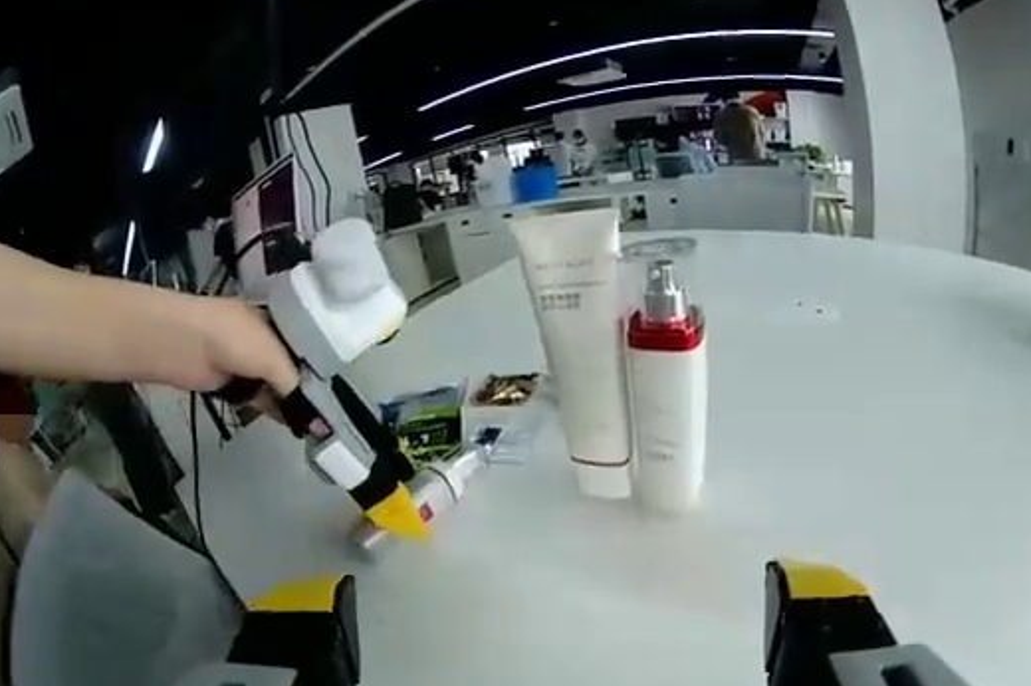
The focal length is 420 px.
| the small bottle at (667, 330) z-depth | 0.198 meters. |
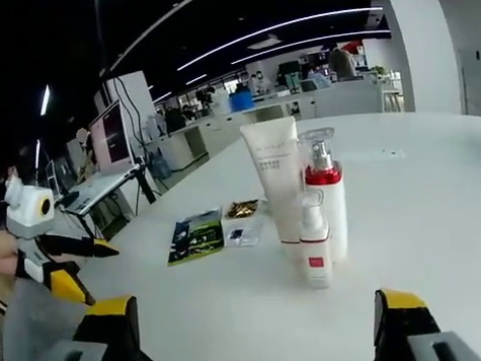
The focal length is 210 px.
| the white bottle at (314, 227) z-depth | 0.187 meters. |
